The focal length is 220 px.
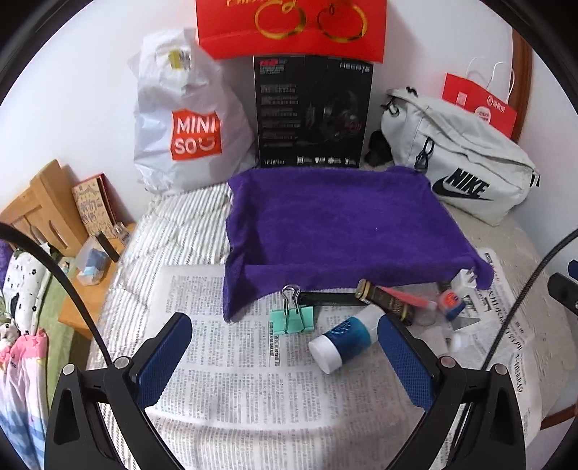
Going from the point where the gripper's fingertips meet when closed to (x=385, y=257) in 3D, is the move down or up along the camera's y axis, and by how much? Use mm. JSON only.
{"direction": "up", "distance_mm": 28}

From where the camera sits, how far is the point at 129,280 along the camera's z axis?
259 mm

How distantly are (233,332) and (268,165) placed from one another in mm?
333

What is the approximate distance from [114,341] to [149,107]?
0.348 meters

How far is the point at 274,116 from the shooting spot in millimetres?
346

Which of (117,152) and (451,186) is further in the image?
(117,152)

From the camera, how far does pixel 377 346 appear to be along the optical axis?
0.202 metres

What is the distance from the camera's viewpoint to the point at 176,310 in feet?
0.751

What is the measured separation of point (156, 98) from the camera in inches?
9.23

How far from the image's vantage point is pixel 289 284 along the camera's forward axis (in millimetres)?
239

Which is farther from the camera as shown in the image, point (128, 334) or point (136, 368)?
point (128, 334)

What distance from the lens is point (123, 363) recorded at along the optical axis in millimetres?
58

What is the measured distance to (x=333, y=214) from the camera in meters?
0.328

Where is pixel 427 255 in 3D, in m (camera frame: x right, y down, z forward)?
(0.205, 0.005, 0.272)

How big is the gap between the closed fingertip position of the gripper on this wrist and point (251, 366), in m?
0.104

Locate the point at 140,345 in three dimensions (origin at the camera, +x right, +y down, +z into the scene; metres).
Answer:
(-0.168, 0.108, 0.200)

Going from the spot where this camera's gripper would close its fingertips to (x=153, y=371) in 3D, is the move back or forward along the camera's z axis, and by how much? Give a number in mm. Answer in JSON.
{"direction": "back", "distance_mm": 67}

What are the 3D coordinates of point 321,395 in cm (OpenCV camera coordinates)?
(3.3, 13.2, 17.1)

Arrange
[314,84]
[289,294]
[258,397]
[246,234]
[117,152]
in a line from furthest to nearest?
[117,152]
[314,84]
[246,234]
[289,294]
[258,397]

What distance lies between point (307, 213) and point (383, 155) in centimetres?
27.7

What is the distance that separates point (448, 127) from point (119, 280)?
61.4 cm

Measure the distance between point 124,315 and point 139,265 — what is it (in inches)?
3.30

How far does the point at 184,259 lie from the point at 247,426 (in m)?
0.224

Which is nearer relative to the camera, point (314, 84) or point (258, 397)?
point (258, 397)

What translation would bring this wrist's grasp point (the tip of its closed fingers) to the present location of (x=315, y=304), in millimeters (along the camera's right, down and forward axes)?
(33, 21, 102)

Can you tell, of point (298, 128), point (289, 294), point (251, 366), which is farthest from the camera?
point (298, 128)

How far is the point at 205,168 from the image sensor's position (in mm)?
345
